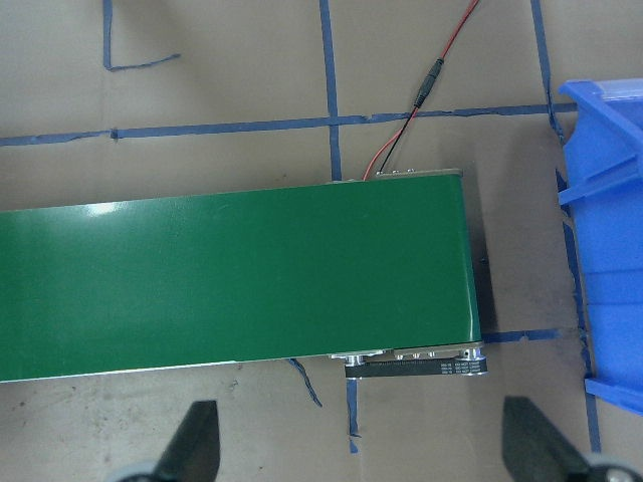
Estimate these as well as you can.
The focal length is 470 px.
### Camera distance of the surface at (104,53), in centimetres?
Looks like 51.3 cm.

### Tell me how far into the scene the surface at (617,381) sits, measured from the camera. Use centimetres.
42.9 cm, roughly.

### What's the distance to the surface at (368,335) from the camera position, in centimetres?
I'd estimate 40.3 cm.

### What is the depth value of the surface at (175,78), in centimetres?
That's 51.0 cm.

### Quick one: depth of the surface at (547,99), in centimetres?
50.7 cm.

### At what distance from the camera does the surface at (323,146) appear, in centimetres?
Approximately 50.0 cm.

